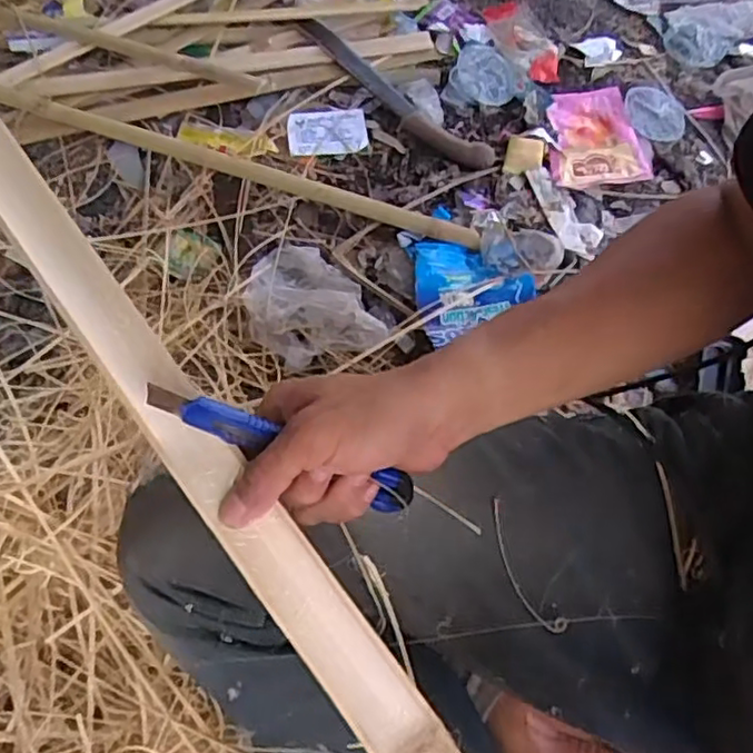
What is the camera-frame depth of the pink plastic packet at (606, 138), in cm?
97.9
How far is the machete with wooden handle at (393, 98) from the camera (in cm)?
99.5
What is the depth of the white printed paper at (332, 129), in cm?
97.1
